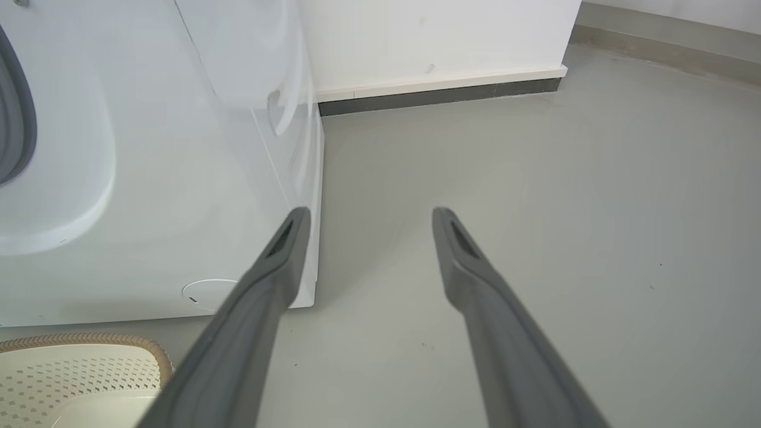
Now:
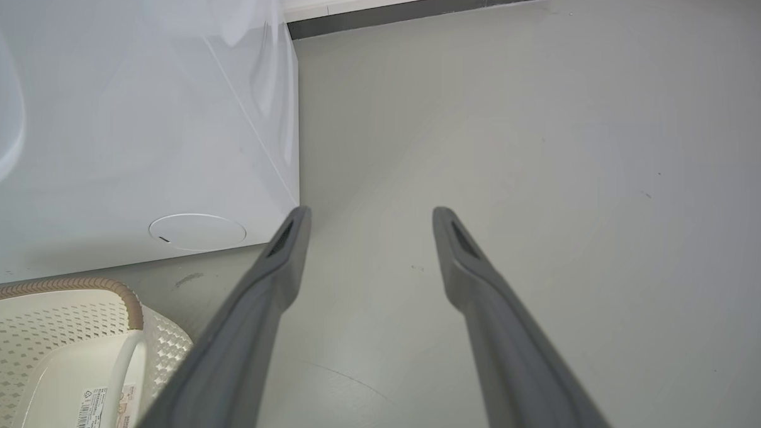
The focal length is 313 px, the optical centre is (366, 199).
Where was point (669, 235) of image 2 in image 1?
[673, 326]
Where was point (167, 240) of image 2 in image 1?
[195, 300]
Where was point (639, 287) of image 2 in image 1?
[645, 379]
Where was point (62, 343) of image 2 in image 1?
[79, 393]
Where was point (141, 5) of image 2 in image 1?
[226, 127]
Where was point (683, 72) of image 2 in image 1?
[681, 165]
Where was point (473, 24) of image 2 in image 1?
[484, 112]
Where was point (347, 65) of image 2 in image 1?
[369, 142]
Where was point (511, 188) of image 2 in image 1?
[518, 269]
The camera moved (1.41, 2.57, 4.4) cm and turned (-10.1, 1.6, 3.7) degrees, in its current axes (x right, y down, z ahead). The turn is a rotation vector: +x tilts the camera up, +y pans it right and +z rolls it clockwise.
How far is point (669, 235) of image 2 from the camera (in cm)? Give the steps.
Same point in image 1: (673, 326)
Lens distortion: too large to triangulate
Estimated depth ≈ 43.0 cm
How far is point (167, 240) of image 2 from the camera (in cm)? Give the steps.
Same point in image 1: (195, 300)
Lens distortion: small
Without the rotation = (195, 300) rotated by (10.1, -1.6, -3.7) degrees = (196, 253)
Disparity in x = 196 - 167 = 29 px
Pixels from centre = 196 - 366 = -170 px
Depth = (focal length * move right - pixels from centre * move ahead) / disparity = (313 * 1.41 - (-170) * 4.4) / 29 = (441.33 - (-748)) / 29 = 1189.33 / 29 = 41.0 cm
